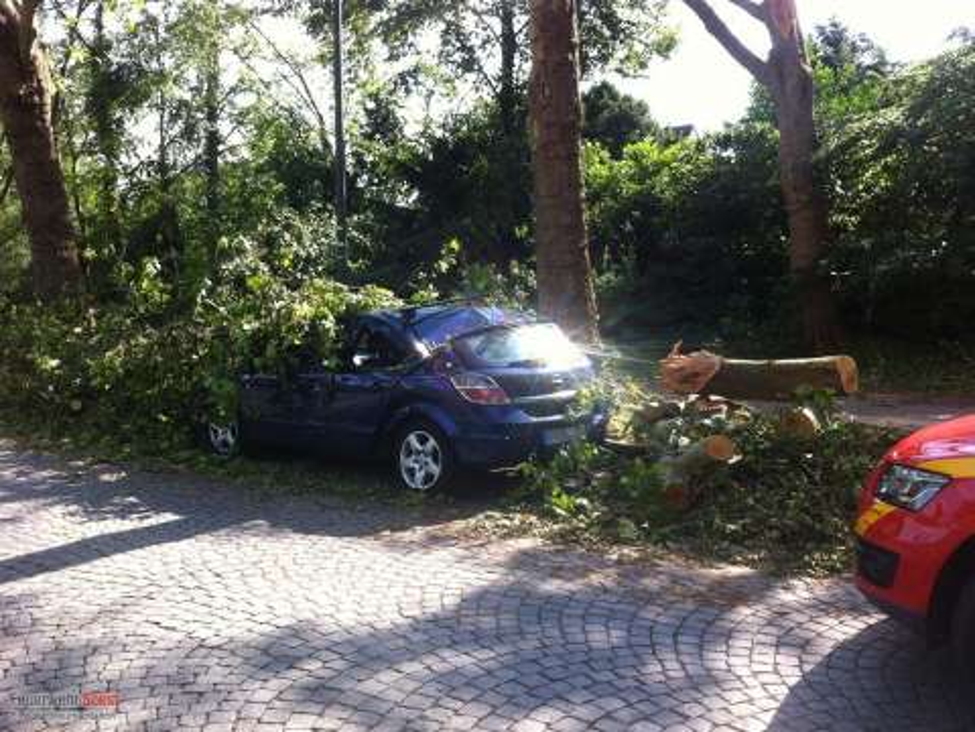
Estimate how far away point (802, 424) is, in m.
7.55
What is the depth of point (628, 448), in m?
8.27
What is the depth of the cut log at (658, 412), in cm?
822.7
